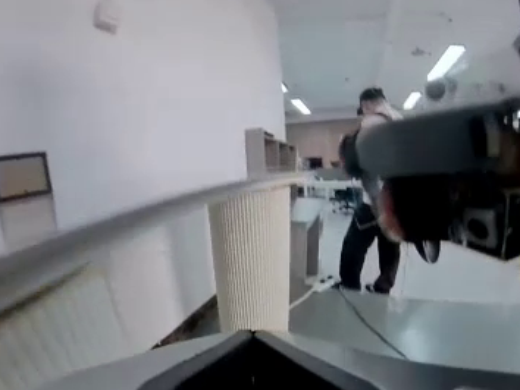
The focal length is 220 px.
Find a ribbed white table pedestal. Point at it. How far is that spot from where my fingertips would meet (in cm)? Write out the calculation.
Where the fingertips would meet: pixel (267, 324), depth ≈ 11.0 cm
Ribbed white table pedestal: pixel (251, 255), depth ≈ 71.3 cm
Ahead = object depth - fingertip depth = 71.3 - 11.0 = 60.3 cm
Right of the fingertips ≈ -0.8 cm
Down from the fingertips ≈ 5.4 cm
Distance = √(ahead² + right² + down²) = √(60.3² + (-0.8)² + 5.4²) = 60.5 cm
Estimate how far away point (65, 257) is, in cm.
10.8
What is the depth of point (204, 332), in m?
1.102
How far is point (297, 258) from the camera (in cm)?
151.6
